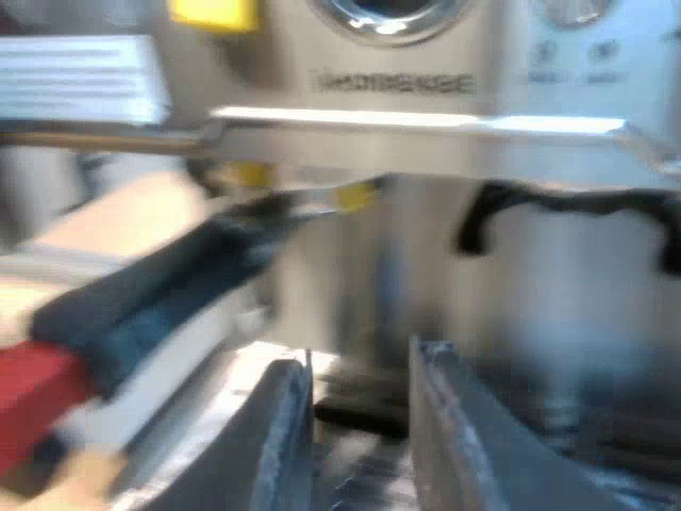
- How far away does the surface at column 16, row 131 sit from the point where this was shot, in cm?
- about 21.7cm
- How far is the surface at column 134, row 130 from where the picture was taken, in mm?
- about 203mm
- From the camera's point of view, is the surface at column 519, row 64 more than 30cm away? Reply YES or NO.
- NO
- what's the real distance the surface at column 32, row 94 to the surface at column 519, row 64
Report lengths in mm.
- about 150mm
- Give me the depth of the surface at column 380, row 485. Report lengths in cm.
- about 29.6cm
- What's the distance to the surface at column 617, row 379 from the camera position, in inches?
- about 12.4in
